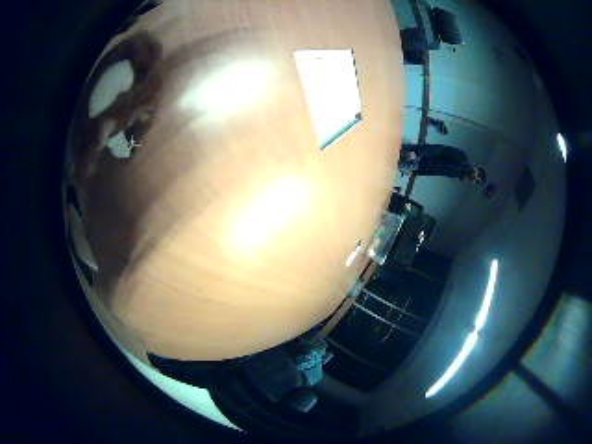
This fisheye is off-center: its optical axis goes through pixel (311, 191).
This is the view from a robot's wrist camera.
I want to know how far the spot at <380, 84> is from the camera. ~33 centimeters
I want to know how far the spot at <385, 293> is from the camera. ~328 centimeters
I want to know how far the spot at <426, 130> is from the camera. ~179 centimeters
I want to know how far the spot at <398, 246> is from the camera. ~89 centimeters
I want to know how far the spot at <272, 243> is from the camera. ~21 centimeters
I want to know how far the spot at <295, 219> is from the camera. ~24 centimeters
